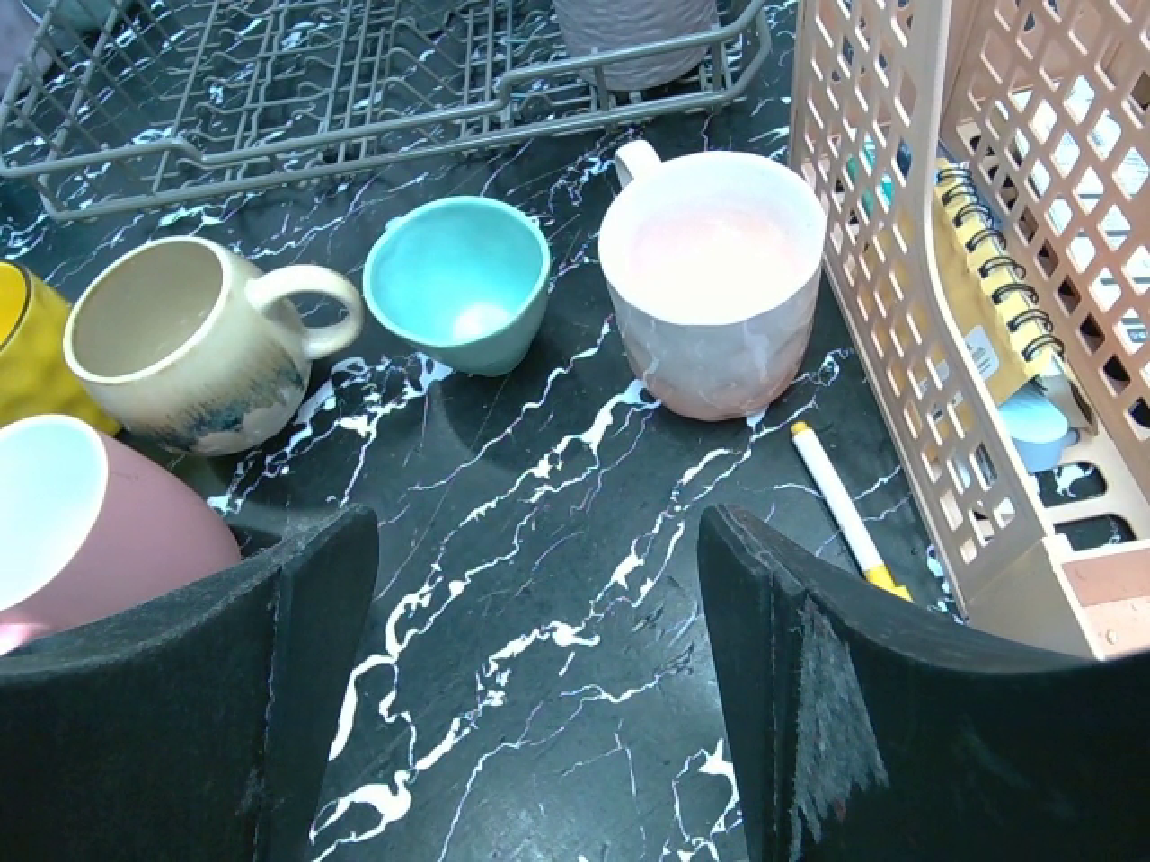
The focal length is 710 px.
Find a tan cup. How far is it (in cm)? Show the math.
Pixel: (234, 358)
Edges: (118, 259), (299, 404)
Size in the image = √((299 - 118)² + (404 - 259)²) = 232 px
Physical size ≈ 11.0 cm
Distance from the camera = focal length · physical size / size in the image = 710 · 11.0 / 232 = 33.7 cm
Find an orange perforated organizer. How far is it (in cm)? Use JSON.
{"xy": [1032, 88], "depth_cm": 30.3}
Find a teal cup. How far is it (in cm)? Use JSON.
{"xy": [457, 270], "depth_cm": 37.7}
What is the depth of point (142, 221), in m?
0.497
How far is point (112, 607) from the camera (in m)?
0.278
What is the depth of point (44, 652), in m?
0.070
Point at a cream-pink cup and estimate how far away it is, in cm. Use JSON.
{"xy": [101, 530], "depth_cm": 26.1}
